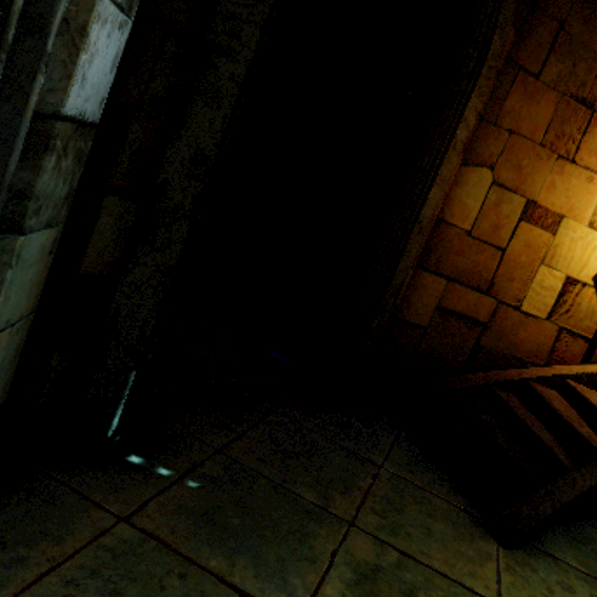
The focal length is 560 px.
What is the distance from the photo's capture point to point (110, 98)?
2.90 meters

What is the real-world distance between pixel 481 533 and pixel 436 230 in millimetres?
3257

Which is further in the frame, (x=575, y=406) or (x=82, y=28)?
(x=575, y=406)

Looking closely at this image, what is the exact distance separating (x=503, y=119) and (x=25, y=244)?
5.67m

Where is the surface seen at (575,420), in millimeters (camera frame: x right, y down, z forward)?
(2920, 1270, 5601)

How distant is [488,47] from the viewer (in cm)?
533

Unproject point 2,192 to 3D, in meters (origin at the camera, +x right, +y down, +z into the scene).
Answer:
(-0.84, -0.31, 1.69)

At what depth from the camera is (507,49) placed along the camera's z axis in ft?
19.0

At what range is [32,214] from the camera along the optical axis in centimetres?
177

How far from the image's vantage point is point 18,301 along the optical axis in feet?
6.40

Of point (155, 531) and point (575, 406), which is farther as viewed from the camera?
point (575, 406)

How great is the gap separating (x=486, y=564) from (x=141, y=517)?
2.55 metres

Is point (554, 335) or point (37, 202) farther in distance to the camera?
point (554, 335)

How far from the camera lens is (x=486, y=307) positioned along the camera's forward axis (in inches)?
268

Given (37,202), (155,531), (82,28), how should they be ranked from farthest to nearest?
1. (155,531)
2. (37,202)
3. (82,28)

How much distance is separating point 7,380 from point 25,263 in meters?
0.54

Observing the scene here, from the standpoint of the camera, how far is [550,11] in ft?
19.1

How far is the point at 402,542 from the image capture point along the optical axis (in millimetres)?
4019

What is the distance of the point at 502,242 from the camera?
6.58 metres

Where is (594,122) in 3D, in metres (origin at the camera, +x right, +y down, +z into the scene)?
(3.59, -2.13, 6.32)

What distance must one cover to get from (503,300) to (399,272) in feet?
5.68

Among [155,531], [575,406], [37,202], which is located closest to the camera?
[37,202]

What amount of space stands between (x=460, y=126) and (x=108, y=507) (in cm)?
465
